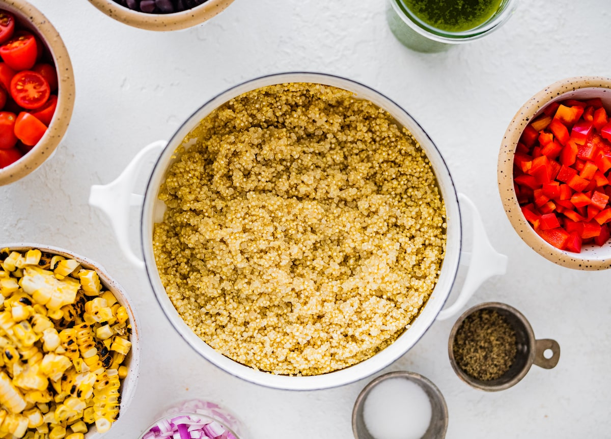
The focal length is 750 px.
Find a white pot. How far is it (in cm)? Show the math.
Location: (355, 372)
Edges: (92, 195), (501, 271)
Apparent span = √((501 − 92)² + (271 − 195)²) = 416 px
True span ≈ 26.5 cm
Distance = focal length × true span ÷ apparent span = 750 × 26.5 ÷ 416 = 47.8 cm
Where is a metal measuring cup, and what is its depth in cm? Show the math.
Location: (522, 353)
Edges: (448, 347), (559, 351)
Apparent span = √((559 − 448)² + (351 − 347)²) = 111 px
True span ≈ 7.9 cm
Distance = focal length × true span ÷ apparent span = 750 × 7.9 ÷ 111 = 53.4 cm
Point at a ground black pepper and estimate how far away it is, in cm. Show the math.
Location: (485, 345)
Edges: (483, 380), (486, 309)
Apparent span = √((486 − 483)² + (380 − 309)²) = 71 px
True span ≈ 5.1 cm
Distance = focal length × true span ÷ apparent span = 750 × 5.1 ÷ 71 = 53.9 cm
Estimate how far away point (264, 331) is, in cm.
50.3
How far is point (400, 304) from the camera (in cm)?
49.6
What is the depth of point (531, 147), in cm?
49.2
